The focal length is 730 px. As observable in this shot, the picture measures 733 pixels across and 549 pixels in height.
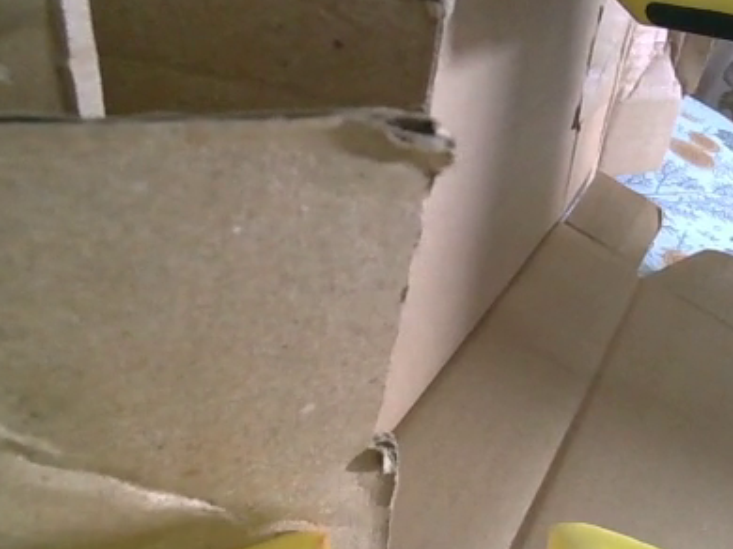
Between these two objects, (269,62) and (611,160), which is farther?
(611,160)

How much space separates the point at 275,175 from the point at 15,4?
0.034 m

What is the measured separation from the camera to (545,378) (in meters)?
0.286

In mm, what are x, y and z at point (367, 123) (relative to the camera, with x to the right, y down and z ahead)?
(0, -12, 61)

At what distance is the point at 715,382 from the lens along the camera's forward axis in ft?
1.044

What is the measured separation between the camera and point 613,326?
328 millimetres

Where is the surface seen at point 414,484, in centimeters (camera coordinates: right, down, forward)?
(1.5, 6.6, 22.9)

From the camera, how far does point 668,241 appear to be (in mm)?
410

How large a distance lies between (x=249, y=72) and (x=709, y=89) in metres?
0.704

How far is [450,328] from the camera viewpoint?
26.6 cm

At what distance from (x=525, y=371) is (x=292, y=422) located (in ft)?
0.726

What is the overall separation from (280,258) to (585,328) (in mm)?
277

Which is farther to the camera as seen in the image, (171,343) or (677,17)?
(677,17)

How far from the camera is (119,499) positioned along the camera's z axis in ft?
0.239

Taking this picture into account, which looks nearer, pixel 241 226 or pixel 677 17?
pixel 241 226

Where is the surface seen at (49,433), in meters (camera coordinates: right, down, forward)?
(-0.028, 0.014, 0.067)

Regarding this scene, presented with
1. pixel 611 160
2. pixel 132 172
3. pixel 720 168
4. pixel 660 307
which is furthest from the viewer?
pixel 720 168

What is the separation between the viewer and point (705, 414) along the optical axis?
0.978 feet

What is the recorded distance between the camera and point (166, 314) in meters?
0.065

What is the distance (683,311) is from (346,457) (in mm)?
318

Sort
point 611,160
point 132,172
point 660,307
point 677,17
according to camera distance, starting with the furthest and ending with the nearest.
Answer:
point 611,160 → point 660,307 → point 677,17 → point 132,172

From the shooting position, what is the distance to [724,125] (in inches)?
24.05
